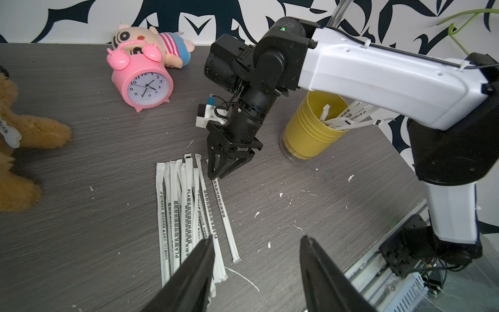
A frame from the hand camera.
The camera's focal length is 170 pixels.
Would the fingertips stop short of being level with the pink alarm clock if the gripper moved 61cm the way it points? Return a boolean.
False
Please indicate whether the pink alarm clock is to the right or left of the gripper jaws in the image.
Left
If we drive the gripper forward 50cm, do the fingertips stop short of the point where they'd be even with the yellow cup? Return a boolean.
False
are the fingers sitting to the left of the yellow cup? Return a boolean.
True
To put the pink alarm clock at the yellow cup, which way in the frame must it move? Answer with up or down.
Down
